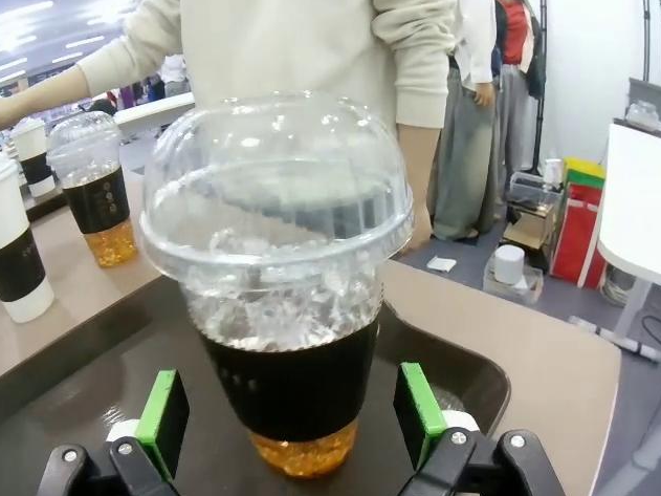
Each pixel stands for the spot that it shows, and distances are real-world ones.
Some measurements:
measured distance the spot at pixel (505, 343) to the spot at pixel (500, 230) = 2125 mm
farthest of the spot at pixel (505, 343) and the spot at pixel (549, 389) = the spot at pixel (505, 343)
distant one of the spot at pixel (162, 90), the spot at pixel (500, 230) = the spot at pixel (162, 90)
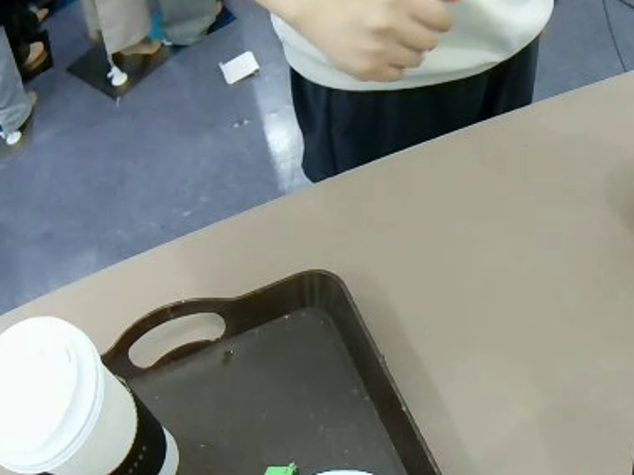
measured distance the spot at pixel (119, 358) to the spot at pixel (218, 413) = 94 mm
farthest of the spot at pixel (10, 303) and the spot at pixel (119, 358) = the spot at pixel (10, 303)
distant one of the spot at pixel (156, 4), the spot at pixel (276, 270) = the spot at pixel (156, 4)
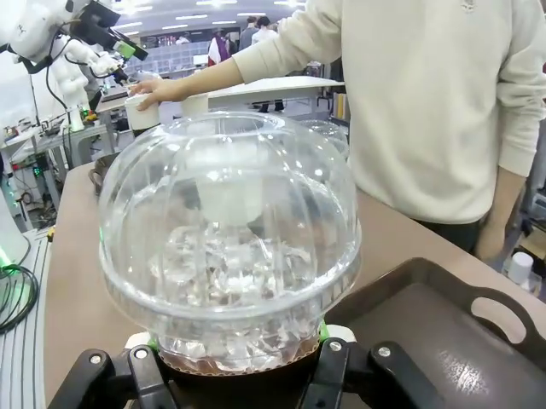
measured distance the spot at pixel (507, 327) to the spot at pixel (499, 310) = 29 mm
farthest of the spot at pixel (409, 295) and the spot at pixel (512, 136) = the spot at pixel (512, 136)
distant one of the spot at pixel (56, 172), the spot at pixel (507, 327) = the spot at pixel (56, 172)
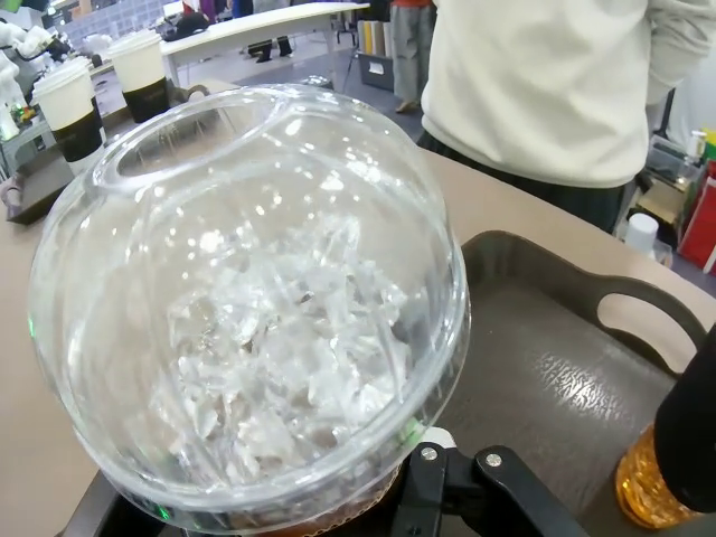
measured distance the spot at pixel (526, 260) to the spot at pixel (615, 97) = 315 mm
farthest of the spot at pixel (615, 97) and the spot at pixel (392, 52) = the spot at pixel (392, 52)
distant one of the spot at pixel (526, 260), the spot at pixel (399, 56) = the spot at pixel (399, 56)
